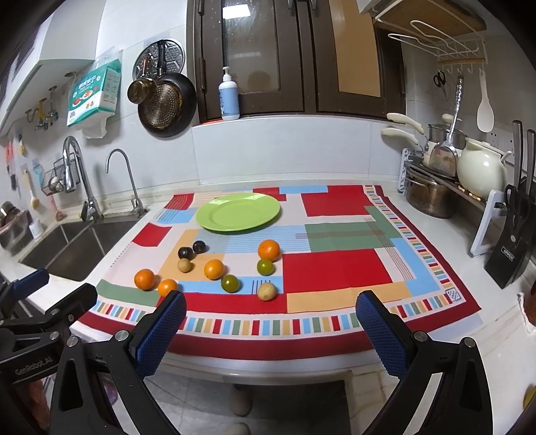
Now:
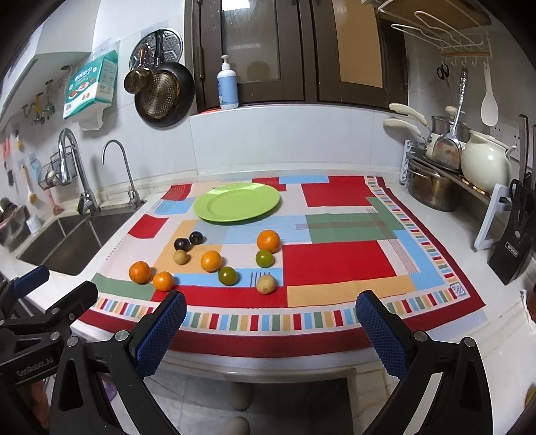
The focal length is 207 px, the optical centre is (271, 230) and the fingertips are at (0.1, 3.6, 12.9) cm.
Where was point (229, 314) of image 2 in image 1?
[232, 319]
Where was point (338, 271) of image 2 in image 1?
[336, 278]
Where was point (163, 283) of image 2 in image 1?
[168, 290]
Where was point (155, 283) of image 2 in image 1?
[160, 290]
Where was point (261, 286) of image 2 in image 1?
[262, 293]
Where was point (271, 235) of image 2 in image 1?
[272, 244]
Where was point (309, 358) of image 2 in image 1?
[308, 360]
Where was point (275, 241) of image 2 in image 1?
[275, 250]
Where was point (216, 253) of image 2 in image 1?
[219, 261]
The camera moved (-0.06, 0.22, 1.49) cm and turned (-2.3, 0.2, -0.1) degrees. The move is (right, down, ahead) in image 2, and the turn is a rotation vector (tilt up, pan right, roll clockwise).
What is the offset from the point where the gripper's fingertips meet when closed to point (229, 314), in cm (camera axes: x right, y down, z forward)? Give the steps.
Same point in image 1: (232, 319)
Lens distortion: small
With the camera's turn undone = (232, 319) rotated by (2.3, -0.2, 0.1) degrees = (232, 309)
Shift in y = 309 - 314 = -5 px, too small to triangulate
Estimated depth ~ 25.4 cm
Right of the camera ~ -5.5 cm
Down from the camera ~ 11.2 cm
Offset = (right, down, depth) - fingertips = (-5.5, 11.2, 25.4) - (0.1, 3.6, 12.9) = (-5.6, 7.6, 12.5) cm
Would the fingertips close on that exact spot? no
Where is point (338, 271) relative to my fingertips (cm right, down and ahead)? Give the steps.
Same point in image 1: (336, 278)
Lens distortion: small
With the camera's turn undone = (336, 278) rotated by (2.3, -0.2, 0.1) degrees = (335, 269)
Shift in x = 335 - 338 = -3 px, too small to triangulate
Estimated depth ~ 31.1 cm
Right of the camera ~ 10.6 cm
Down from the camera ~ 6.5 cm
Offset = (right, down, depth) - fingertips = (10.6, 6.5, 31.1) - (0.1, 3.6, 12.9) = (10.5, 2.9, 18.2) cm
Would the fingertips close on that exact spot? no
